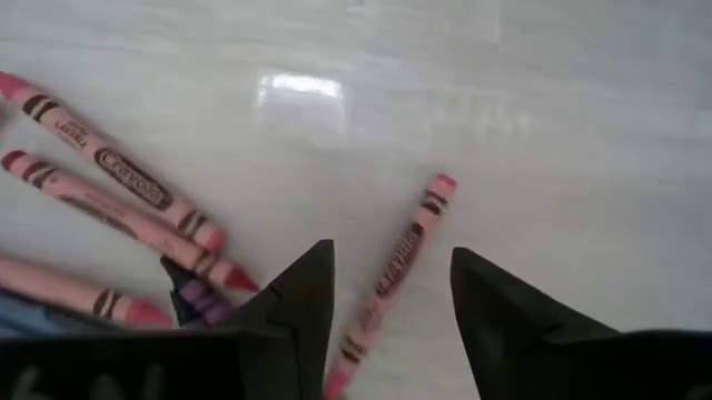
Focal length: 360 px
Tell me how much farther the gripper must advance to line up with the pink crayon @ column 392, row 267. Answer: Counting only the direction the gripper points, the pink crayon @ column 392, row 267 is ahead of the jaw tips by 0.8 inches.
